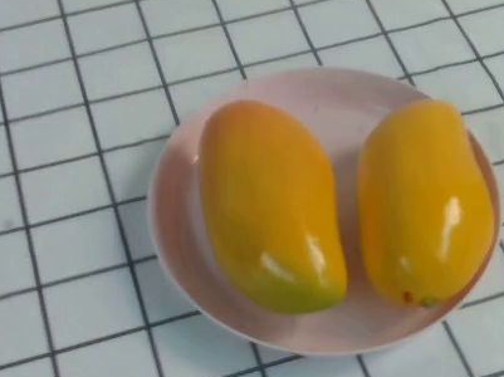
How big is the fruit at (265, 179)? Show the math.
Physical size ≈ 11.1 cm
Edge pixels: (255, 100), (284, 312)
Size in pixels = √((284 − 255)² + (312 − 100)²) = 214 px
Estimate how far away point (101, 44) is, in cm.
48.8
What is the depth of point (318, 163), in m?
0.373
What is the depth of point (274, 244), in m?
0.349
